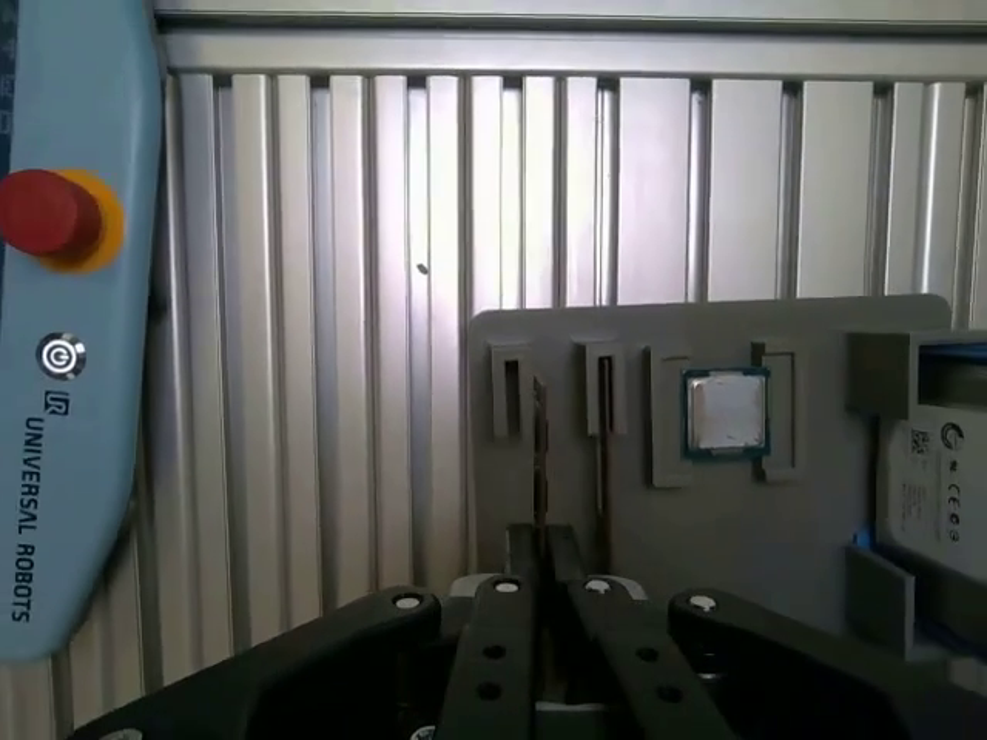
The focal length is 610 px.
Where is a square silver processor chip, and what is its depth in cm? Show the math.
Location: (725, 413)
Opposite edges: (726, 369), (726, 455)
Span in the image = 455 - 369 = 86 px
Actual span: about 3.5 cm
Depth = focal length * actual span / span in the image = 610 * 3.5 / 86 = 24.8 cm
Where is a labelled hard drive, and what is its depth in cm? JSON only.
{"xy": [933, 480], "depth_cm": 22.4}
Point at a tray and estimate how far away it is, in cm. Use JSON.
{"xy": [617, 511], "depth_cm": 25.7}
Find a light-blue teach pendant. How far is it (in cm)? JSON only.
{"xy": [70, 309], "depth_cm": 22.1}
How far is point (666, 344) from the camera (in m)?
0.251
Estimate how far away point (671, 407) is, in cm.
24.9
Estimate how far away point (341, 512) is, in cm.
26.4
